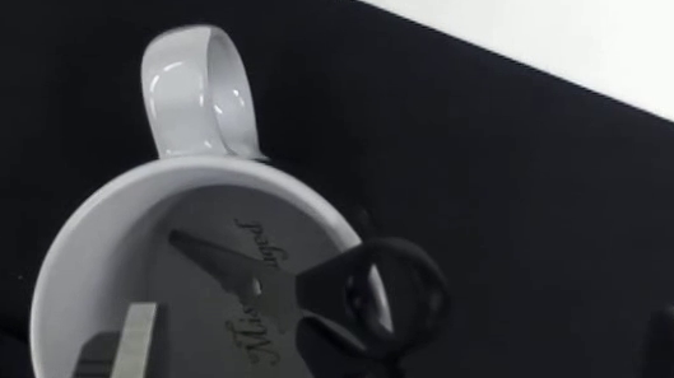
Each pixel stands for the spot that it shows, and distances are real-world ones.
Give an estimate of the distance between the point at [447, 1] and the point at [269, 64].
~2.5 in

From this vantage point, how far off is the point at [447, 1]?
~12.4 in

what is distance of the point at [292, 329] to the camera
~11.8 in

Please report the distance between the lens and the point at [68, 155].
~13.0 in

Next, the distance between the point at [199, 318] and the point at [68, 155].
~3.1 in

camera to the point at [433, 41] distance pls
~12.4 in

